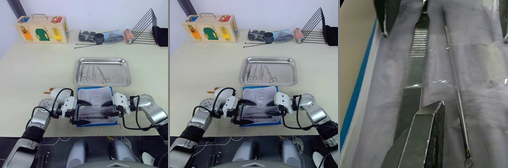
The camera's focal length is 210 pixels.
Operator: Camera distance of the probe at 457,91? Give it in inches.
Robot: Roughly 4 inches.
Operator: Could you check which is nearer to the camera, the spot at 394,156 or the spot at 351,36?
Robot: The spot at 394,156 is closer to the camera.
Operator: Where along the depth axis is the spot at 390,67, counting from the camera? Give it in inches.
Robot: 5 inches.
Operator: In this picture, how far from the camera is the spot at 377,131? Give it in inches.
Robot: That's 4 inches.
